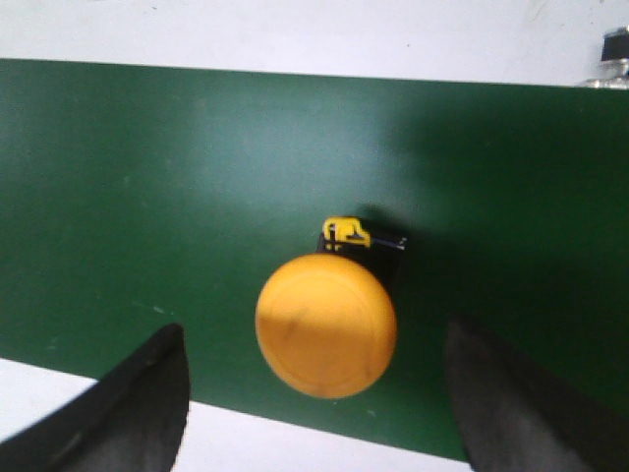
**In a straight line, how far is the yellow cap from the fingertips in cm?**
1.2 cm

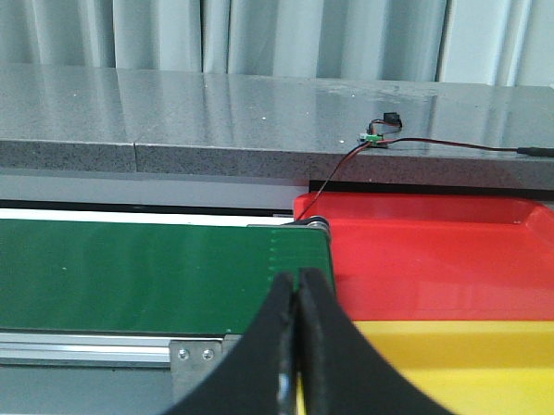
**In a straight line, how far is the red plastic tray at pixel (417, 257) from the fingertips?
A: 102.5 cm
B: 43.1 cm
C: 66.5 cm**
B: 43.1 cm

